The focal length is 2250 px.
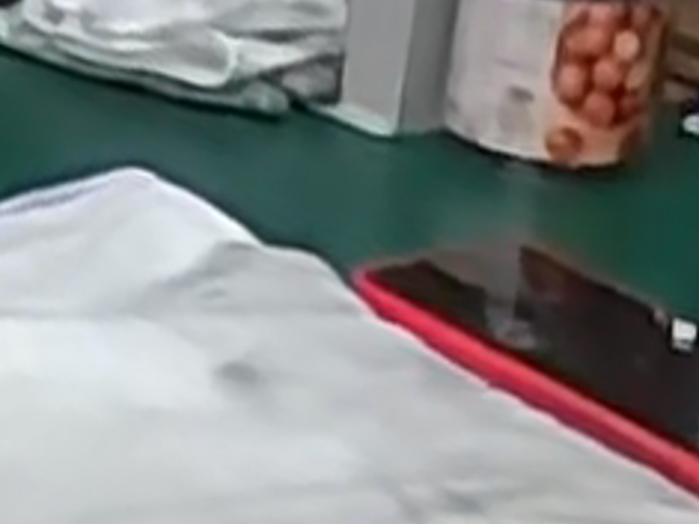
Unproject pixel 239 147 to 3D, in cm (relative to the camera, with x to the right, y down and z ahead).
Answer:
(-4.2, -4.3, 85.2)

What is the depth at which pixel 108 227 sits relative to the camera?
699mm

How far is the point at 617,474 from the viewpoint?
0.600m

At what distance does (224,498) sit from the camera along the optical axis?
566 millimetres

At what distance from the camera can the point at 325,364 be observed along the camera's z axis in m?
0.644

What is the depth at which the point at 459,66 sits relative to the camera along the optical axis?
818 millimetres

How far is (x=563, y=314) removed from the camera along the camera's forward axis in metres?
0.800

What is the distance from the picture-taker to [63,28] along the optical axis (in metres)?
0.855

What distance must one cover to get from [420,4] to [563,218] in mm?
92

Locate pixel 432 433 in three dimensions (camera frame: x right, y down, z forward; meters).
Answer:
(0.022, 0.046, 0.611)

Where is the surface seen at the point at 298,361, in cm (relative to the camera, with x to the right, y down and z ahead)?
(-1.4, 2.8, 64.3)

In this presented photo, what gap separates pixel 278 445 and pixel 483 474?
5.5cm

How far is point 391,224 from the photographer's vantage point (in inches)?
33.25

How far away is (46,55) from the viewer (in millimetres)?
857
